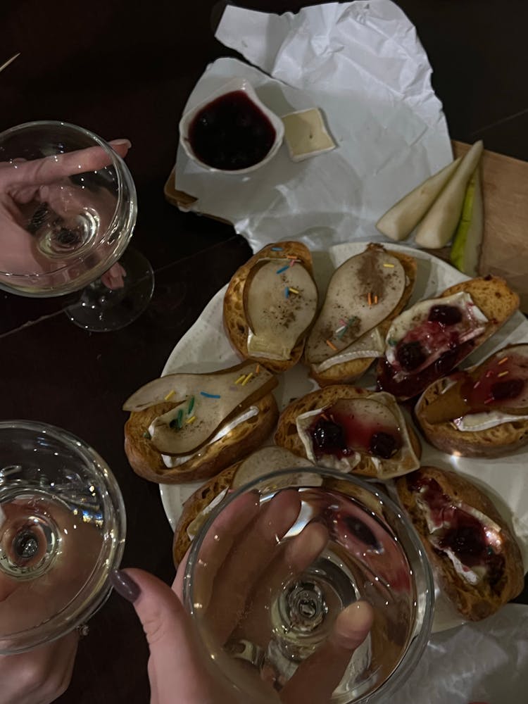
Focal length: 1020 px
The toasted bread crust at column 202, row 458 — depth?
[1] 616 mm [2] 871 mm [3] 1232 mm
[1]
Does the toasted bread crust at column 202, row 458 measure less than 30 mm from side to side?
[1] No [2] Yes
[1]
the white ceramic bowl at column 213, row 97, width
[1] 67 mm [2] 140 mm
[1]
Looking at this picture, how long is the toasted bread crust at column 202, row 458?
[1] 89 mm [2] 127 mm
[1]
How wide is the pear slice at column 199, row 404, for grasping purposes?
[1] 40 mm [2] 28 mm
[1]
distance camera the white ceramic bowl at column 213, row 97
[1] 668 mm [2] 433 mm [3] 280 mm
[1]
